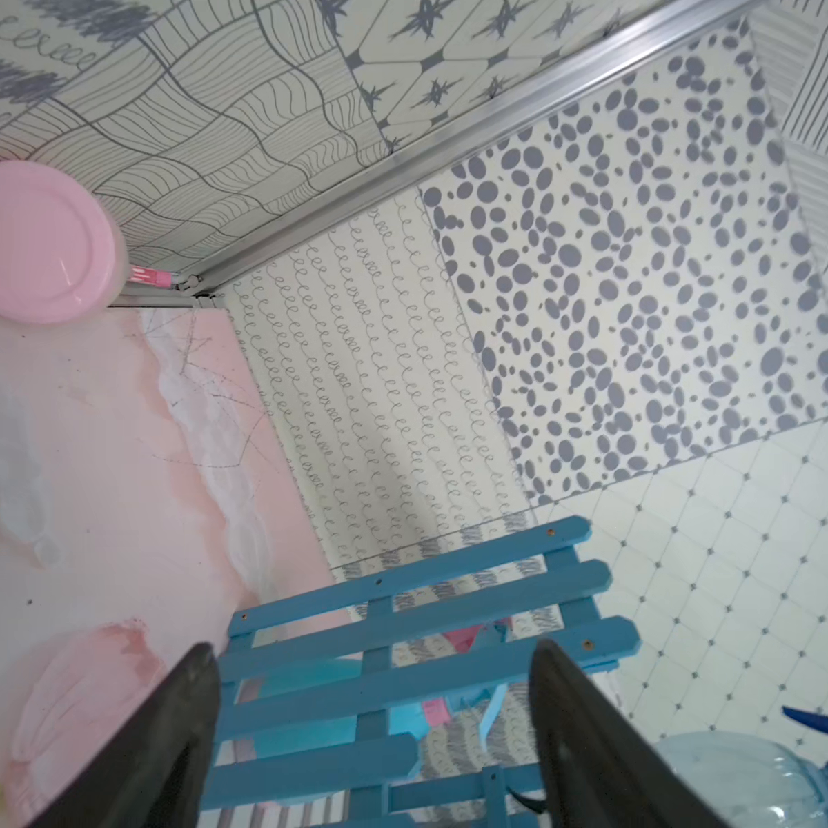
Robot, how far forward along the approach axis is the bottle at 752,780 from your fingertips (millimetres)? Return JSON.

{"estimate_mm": 121}

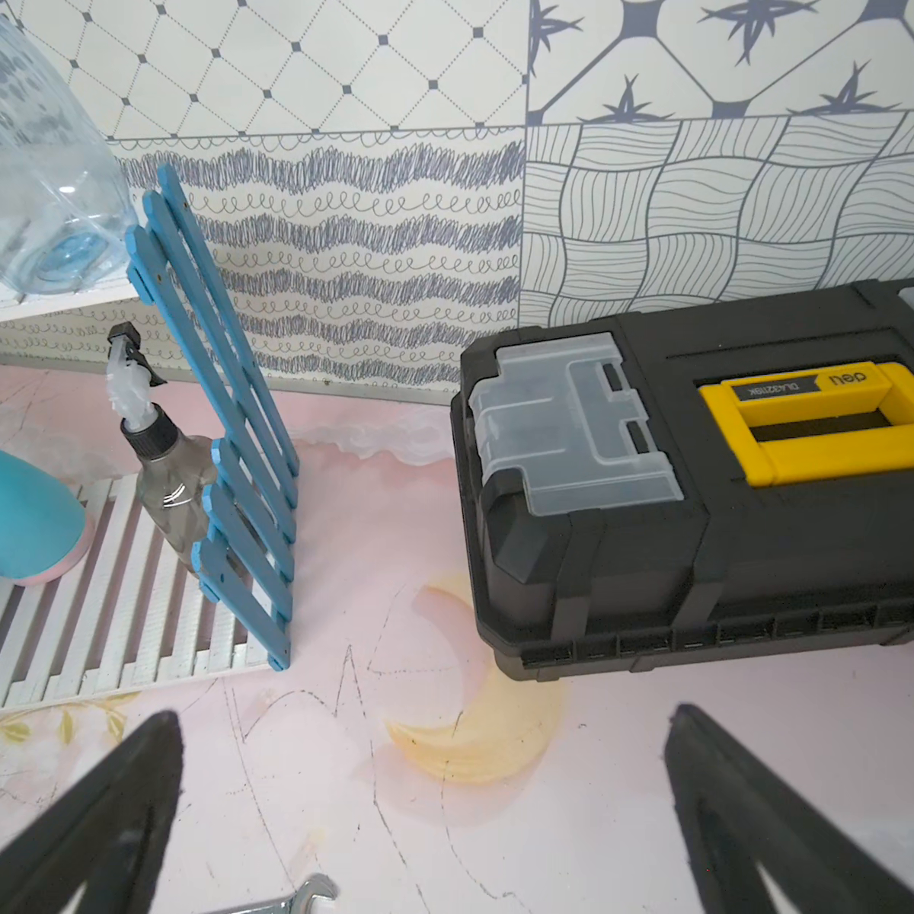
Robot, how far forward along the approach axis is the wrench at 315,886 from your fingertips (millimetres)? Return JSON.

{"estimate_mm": 115}

